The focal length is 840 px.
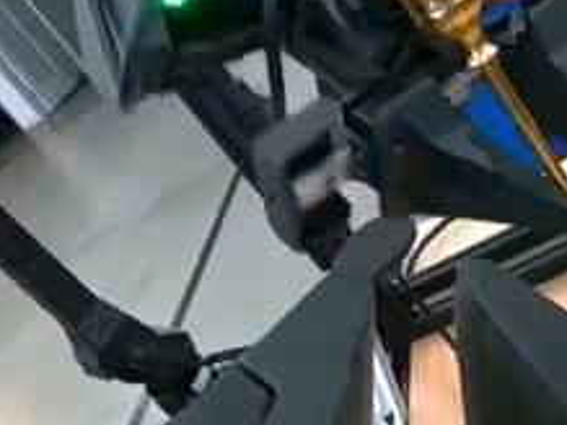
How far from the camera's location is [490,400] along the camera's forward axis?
9.0 centimetres

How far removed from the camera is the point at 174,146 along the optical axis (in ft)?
16.355

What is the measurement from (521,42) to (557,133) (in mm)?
39

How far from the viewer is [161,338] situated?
0.866m

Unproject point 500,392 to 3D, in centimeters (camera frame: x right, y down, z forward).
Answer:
(2.3, 1.8, 8.7)

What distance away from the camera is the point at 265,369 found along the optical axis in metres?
0.075

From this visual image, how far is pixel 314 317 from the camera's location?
0.283 feet

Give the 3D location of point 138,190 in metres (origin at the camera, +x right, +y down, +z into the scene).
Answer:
(-0.813, -0.133, 4.810)

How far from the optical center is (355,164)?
32.1cm

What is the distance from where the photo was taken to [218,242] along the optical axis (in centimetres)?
358.6

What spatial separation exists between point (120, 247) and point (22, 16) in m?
1.887

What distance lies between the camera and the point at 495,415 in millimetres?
89

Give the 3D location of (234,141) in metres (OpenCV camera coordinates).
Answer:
(-0.039, -0.059, 0.682)

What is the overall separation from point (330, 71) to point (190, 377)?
0.591 metres

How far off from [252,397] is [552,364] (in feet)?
0.089

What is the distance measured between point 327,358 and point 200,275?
3.362 metres

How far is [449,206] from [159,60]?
13.0 cm

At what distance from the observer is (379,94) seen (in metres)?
0.317
